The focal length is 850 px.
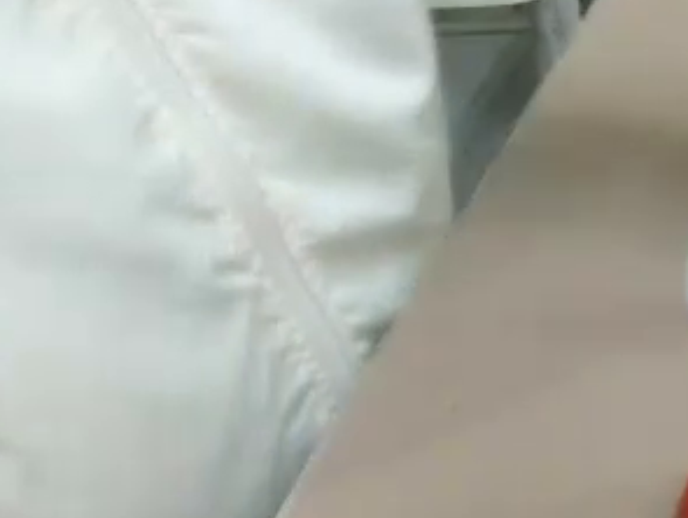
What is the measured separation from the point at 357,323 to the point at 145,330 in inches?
4.20

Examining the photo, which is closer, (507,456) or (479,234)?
(507,456)

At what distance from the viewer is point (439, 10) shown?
2.602 ft

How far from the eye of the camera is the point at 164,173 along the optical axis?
293mm

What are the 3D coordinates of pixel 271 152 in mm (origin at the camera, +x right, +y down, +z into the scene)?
(-28, -41, 326)

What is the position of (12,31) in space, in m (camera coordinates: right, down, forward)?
(-0.110, -0.074, 0.258)

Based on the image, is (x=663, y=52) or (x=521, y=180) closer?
(x=521, y=180)

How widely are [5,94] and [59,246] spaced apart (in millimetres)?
53

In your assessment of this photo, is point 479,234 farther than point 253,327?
Yes

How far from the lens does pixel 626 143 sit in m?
0.44

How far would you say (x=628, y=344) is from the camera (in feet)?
1.05

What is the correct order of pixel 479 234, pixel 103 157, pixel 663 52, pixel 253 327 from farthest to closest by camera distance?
1. pixel 663 52
2. pixel 479 234
3. pixel 253 327
4. pixel 103 157

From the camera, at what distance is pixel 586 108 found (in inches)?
19.11

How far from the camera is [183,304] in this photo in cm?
30.5

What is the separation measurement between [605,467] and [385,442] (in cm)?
8.4

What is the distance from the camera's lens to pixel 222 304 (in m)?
0.32

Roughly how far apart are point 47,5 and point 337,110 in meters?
0.12

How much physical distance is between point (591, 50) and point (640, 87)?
0.237 ft

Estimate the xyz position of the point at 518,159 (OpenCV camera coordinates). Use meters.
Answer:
(0.095, -0.055, 0.456)

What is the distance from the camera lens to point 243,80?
30.7cm

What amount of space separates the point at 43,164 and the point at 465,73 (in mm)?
2302

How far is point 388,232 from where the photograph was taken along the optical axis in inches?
14.71

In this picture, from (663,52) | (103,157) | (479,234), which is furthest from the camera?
(663,52)
